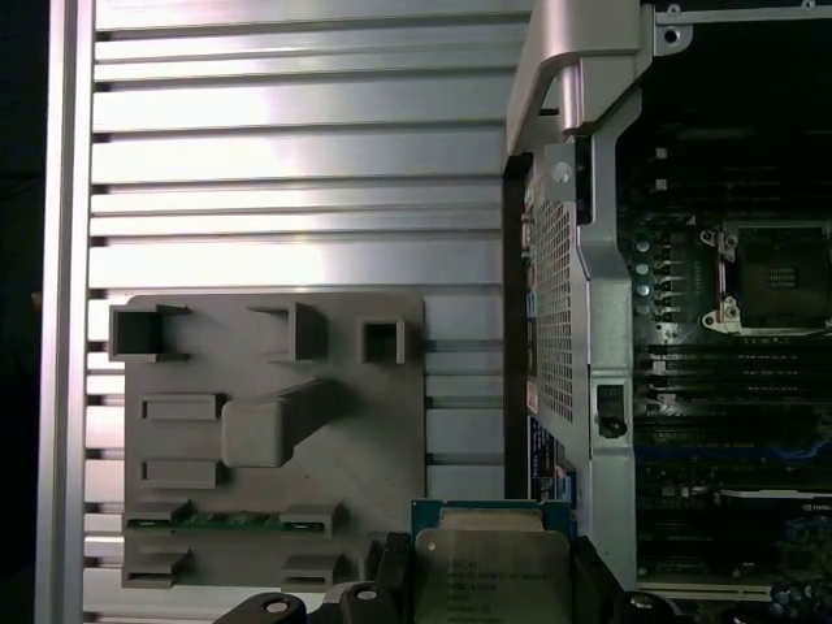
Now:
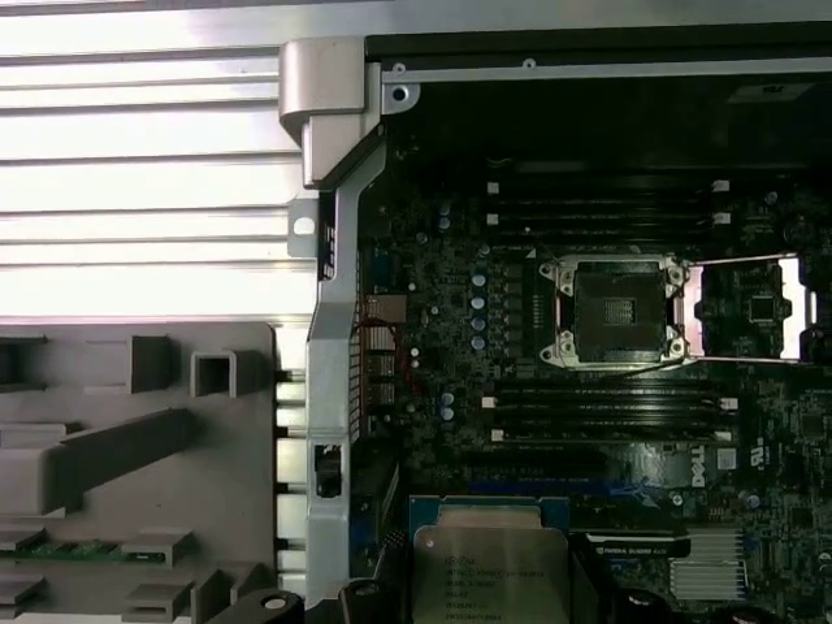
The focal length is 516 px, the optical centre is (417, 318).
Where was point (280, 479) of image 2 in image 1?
[429, 449]
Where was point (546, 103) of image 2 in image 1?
[792, 50]
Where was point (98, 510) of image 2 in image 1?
[243, 482]
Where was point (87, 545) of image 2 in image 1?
[238, 516]
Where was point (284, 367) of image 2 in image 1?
[432, 337]
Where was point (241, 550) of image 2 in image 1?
[392, 521]
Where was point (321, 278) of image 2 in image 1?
[579, 223]
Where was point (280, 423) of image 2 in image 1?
[429, 393]
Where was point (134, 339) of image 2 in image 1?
[297, 306]
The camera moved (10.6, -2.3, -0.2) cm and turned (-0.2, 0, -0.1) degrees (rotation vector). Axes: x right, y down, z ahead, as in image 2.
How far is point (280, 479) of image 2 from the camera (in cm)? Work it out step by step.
In image 1: (429, 449)
Lens distortion: small
With the camera's turn undone = (429, 449) rotated by (0.2, 0, 0.1) degrees = (429, 447)
Disparity in x = 429 - 280 = 149 px
Pixels from centre = 429 - 417 = 12 px
Depth = (focal length · move right - pixels from centre · move ahead) / disparity = (516 · 10.6 - 12 · (-0.2)) / 149 = (5469.6 - (-2.4)) / 149 = 5472 / 149 = 36.7 cm
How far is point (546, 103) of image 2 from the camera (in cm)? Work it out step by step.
In image 1: (792, 50)
Lens distortion: small
With the camera's turn undone = (792, 50) rotated by (0.2, 0, 0.1) degrees = (793, 48)
Disparity in x = 793 - 546 = 247 px
Pixels from centre = 793 - 417 = 376 px
Depth = (focal length · move right - pixels from centre · move ahead) / disparity = (516 · 10.6 - 376 · (-0.2)) / 247 = (5469.6 - (-75.2)) / 247 = 5544.8 / 247 = 22.4 cm
